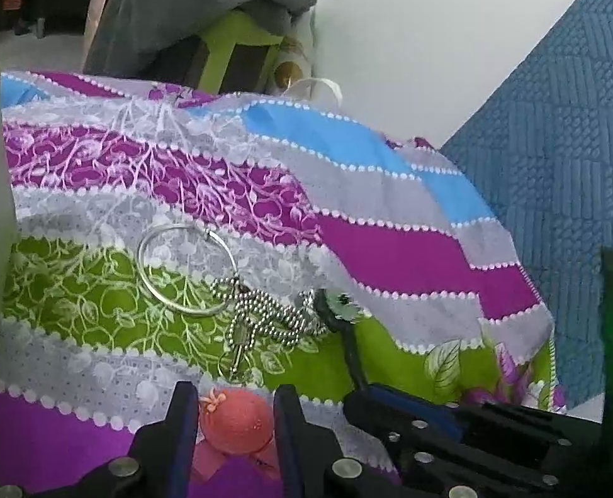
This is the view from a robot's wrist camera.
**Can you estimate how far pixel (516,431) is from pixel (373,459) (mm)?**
About 94 millimetres, straight-line.

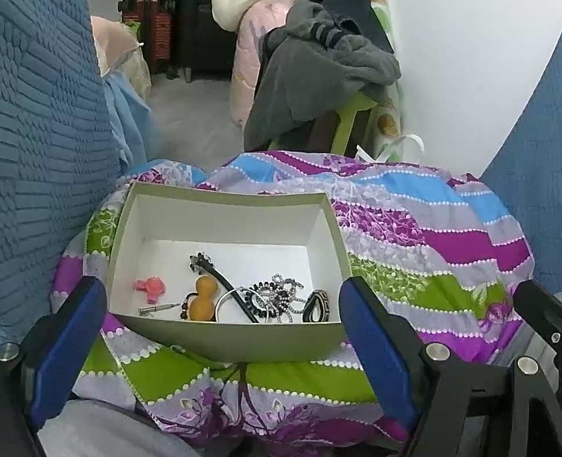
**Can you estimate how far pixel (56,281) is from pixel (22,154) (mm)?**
About 128 millimetres, straight-line.

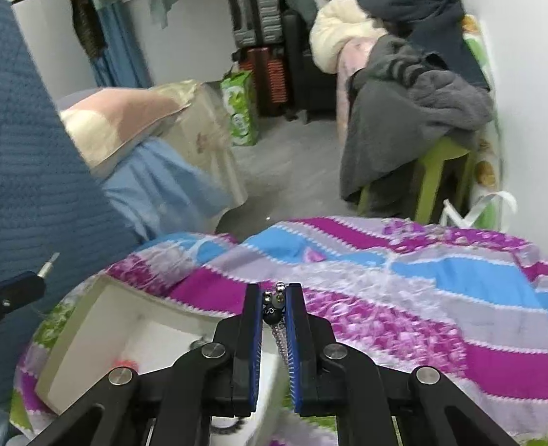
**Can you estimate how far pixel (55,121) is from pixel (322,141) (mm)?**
About 1306 millimetres, straight-line.

